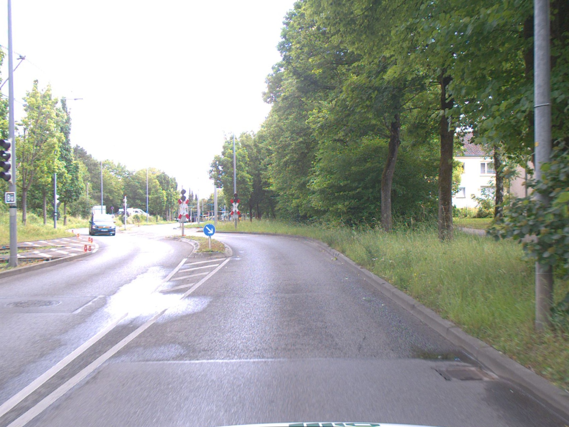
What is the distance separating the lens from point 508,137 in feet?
29.7

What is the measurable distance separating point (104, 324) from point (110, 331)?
438mm

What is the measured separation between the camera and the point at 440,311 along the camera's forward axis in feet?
25.2

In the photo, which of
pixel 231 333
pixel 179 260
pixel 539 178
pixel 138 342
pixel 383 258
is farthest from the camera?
pixel 179 260

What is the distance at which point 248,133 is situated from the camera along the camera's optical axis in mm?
64882

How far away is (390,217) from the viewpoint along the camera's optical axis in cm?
2309

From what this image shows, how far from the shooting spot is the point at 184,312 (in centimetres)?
878

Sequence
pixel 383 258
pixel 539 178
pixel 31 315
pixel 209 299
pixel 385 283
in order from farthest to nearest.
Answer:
pixel 383 258
pixel 385 283
pixel 209 299
pixel 31 315
pixel 539 178

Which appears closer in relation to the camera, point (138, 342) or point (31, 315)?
point (138, 342)

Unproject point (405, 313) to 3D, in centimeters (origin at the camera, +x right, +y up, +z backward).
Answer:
(178, -140, -835)

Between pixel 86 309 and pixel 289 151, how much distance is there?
23.1 m

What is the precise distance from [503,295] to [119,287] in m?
7.56

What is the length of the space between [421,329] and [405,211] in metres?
18.5

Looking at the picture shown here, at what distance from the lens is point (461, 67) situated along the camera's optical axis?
1050cm

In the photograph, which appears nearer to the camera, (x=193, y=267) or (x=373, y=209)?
(x=193, y=267)

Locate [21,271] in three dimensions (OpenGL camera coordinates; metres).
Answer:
(-6.80, -1.43, -15.14)

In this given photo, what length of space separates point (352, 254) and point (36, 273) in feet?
27.7

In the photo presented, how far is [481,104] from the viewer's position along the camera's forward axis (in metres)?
9.22

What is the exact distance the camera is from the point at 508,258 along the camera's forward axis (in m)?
10.6

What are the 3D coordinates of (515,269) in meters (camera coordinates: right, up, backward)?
(3.90, -0.89, -9.56)

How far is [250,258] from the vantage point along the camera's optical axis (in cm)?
1823

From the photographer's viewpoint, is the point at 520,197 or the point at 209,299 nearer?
the point at 520,197

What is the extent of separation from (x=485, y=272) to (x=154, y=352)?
222 inches
